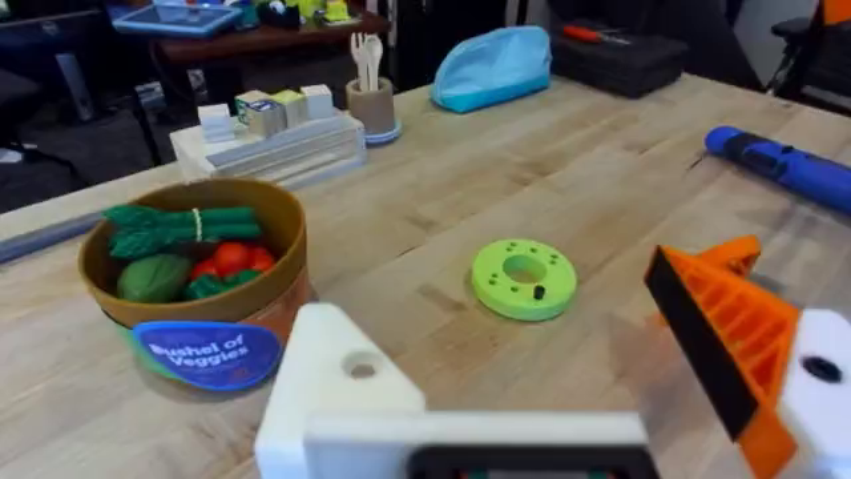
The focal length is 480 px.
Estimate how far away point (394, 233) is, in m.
0.48
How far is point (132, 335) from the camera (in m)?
0.28
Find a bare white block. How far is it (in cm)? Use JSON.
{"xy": [317, 93], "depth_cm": 55.5}
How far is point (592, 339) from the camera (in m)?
0.38
